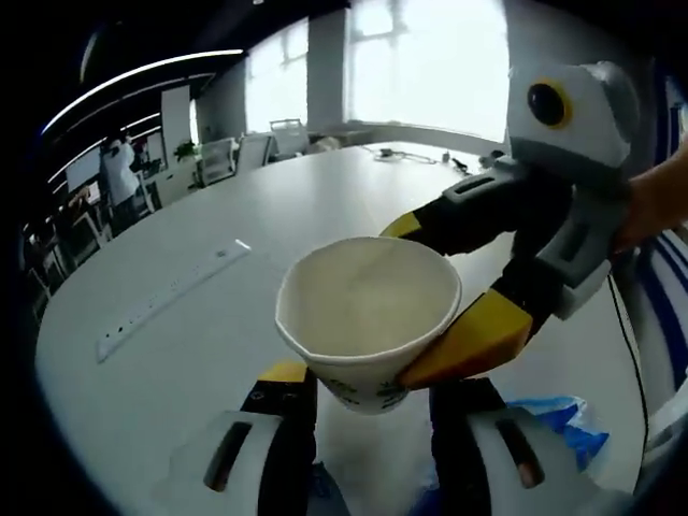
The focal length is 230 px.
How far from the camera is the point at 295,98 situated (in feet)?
8.080

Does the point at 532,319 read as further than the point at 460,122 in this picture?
No

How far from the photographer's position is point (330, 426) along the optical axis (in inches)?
4.83

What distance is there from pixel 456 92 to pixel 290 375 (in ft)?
7.483

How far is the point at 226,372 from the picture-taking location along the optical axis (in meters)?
0.147

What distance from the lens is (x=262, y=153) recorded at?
1.356m

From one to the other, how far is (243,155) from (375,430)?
1.460 meters

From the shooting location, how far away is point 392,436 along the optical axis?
116 mm

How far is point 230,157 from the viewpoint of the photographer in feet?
7.813

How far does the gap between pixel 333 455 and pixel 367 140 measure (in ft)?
7.906

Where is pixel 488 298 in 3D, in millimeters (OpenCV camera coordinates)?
(43, 12, 72)

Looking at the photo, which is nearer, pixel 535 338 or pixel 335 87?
pixel 535 338

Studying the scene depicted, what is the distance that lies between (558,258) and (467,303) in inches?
6.35

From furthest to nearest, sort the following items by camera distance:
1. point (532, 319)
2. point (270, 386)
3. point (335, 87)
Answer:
1. point (335, 87)
2. point (270, 386)
3. point (532, 319)

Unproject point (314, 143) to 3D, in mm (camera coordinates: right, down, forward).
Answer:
(-482, -1135, 1893)

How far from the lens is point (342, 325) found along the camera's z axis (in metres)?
0.097

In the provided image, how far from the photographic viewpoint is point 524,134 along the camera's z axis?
9.0 cm
